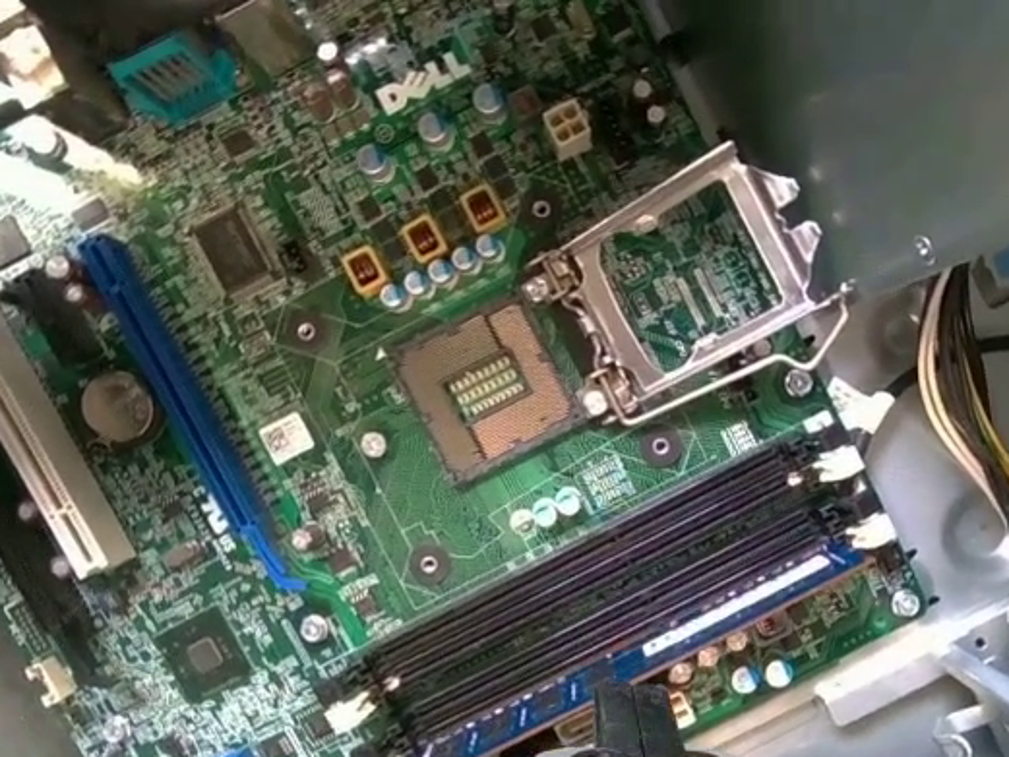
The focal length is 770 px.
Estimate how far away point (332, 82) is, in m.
0.20
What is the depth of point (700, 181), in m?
0.20
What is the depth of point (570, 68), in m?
0.21
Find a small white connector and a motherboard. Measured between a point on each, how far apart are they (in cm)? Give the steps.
Small white connector: pixel (566, 121), depth ≈ 20.2 cm
Motherboard: pixel (376, 444), depth ≈ 21.8 cm
Offset in the image plane ≈ 10.1 cm
Depth offset = 21.8 − 20.2 = 1.6 cm
Straight-line distance = √(offset in the image plane² + depth offset²) = √(10.1² + 1.6²) = 10.2 cm
